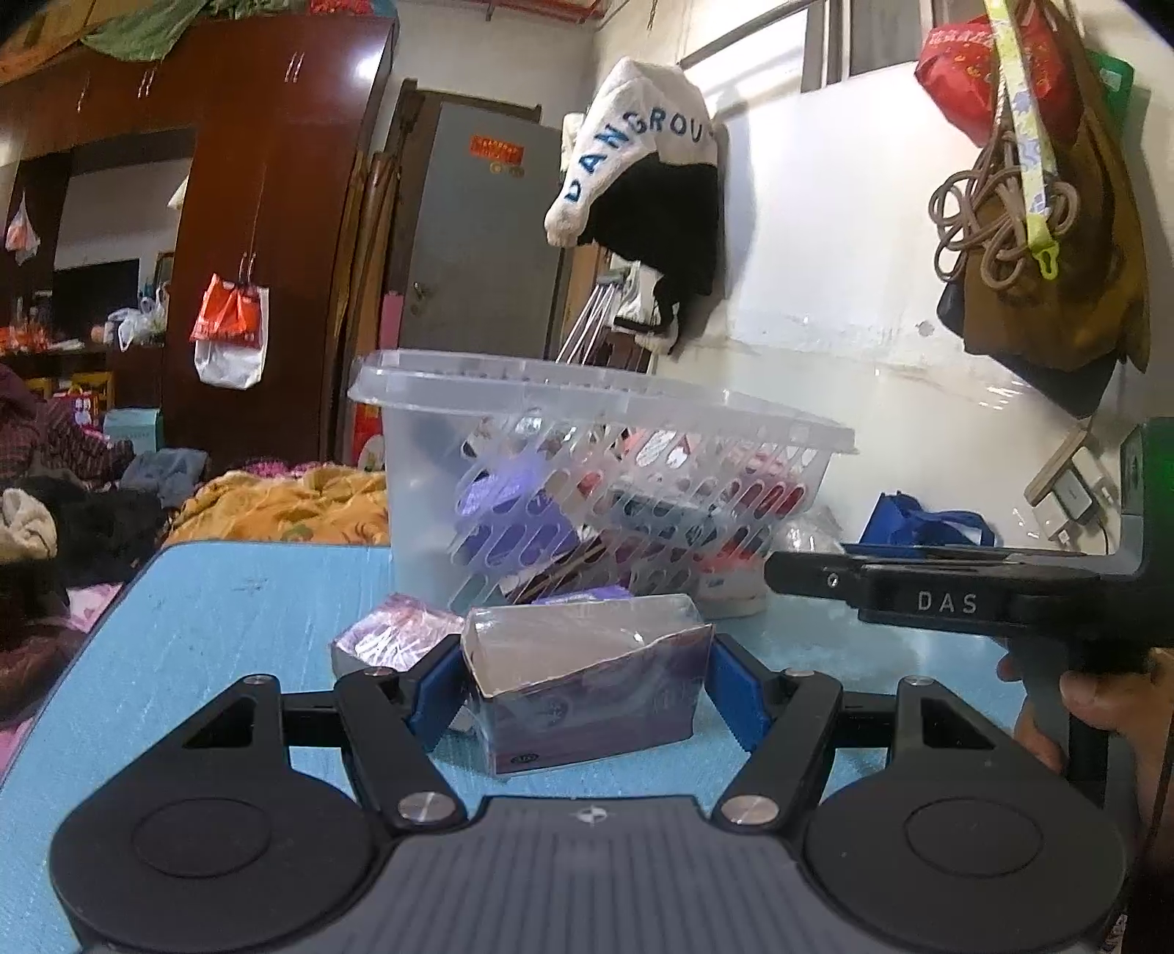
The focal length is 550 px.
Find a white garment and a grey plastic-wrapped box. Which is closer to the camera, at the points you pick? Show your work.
White garment: at (646, 107), depth ≈ 110.2 cm
Grey plastic-wrapped box: at (572, 680), depth ≈ 12.1 cm
Compare the depths: 12.1 < 110.2
Closer to the camera: grey plastic-wrapped box
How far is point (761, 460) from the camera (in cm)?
28.6
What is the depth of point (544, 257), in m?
2.58
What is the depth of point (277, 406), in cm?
207.2
